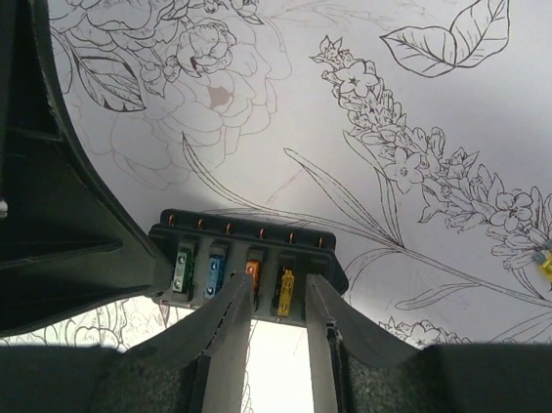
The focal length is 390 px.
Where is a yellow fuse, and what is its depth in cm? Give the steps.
Position in the image: (288, 278)
Endpoints: (283, 315), (289, 270)
Apparent size = √((289 − 283)² + (315 − 270)²) = 45 px
Physical size ≈ 2.3 cm
Distance = focal length × physical size ÷ apparent size = 390 × 2.3 ÷ 45 = 19.9 cm
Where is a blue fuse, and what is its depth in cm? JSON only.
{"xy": [217, 261], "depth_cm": 18.4}
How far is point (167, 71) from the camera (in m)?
0.204
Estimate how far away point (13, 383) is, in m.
0.032
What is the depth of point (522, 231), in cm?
20.3
